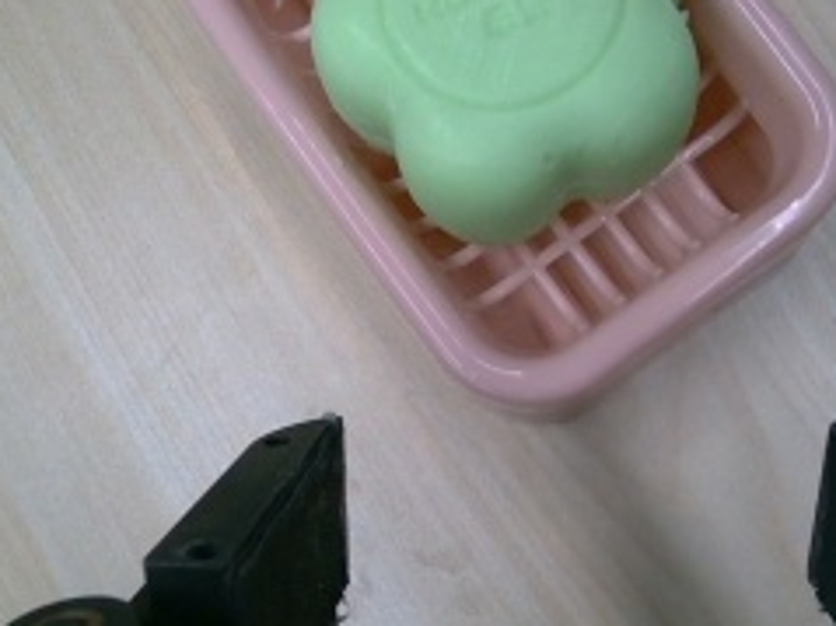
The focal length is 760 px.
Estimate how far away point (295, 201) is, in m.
0.171
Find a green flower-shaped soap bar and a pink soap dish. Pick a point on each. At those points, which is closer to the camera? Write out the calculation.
Green flower-shaped soap bar: at (519, 89), depth ≈ 11.3 cm
Pink soap dish: at (540, 316), depth ≈ 14.9 cm
Depths: 11.3 < 14.9
Answer: green flower-shaped soap bar
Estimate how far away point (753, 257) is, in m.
0.128
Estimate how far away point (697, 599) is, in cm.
15.9
